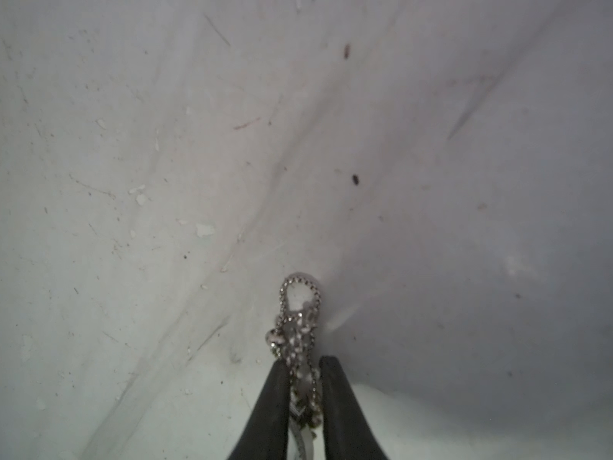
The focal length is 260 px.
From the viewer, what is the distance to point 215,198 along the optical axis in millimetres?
103

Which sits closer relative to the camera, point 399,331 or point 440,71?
point 440,71

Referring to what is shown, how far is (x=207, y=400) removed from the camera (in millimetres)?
133

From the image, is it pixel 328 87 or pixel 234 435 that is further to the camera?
pixel 234 435

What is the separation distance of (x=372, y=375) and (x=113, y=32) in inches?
6.36

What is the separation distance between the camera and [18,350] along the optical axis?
0.198 metres

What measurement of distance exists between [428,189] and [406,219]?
10 millimetres

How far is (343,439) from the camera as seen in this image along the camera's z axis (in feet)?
0.201

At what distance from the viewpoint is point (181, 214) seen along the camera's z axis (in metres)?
0.111

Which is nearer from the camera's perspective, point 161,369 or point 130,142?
point 130,142

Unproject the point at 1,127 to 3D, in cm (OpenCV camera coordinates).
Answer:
(-17.2, -5.4, 14.2)

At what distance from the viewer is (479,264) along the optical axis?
7.6 centimetres

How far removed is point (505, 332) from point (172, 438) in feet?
0.579

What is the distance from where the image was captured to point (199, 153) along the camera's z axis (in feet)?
0.331

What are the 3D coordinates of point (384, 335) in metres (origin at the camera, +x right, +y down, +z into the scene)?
(0.027, 0.035, 0.092)

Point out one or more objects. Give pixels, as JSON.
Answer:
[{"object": "small silver chain watch", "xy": [299, 315]}]

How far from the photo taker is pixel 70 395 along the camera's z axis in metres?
0.184

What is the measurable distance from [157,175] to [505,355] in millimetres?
141
